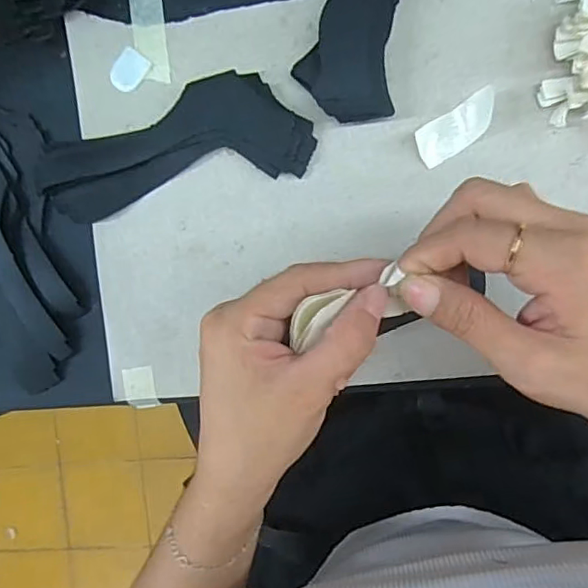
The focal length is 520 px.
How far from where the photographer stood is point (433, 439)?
16.32 inches

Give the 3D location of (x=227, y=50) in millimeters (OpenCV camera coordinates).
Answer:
(-47, -171, 366)

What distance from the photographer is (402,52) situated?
0.353 meters

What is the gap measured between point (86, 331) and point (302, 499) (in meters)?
0.220

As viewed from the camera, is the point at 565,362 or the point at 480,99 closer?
the point at 565,362

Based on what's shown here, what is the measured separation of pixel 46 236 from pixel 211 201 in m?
0.126

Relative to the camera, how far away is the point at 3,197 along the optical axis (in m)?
0.374

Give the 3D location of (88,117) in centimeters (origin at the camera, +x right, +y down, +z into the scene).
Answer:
(-14.9, -12.8, 37.5)

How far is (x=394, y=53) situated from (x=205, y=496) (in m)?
0.300

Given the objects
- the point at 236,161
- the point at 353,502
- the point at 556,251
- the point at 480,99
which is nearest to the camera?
the point at 556,251

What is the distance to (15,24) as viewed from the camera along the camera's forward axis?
14.55 inches

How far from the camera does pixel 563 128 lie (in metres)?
0.340

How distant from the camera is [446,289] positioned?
0.210m

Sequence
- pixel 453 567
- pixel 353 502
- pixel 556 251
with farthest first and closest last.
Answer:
1. pixel 353 502
2. pixel 453 567
3. pixel 556 251

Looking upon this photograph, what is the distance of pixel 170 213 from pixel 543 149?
0.256m

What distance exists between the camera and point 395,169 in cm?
35.5

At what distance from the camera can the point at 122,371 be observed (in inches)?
14.98

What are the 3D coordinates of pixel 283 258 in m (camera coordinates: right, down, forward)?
(-0.007, -0.025, 0.368)

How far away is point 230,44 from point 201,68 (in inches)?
1.02

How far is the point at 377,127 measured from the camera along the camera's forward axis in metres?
0.355

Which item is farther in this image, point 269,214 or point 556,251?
point 269,214

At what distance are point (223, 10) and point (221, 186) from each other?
0.124 meters

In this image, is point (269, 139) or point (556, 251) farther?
point (269, 139)
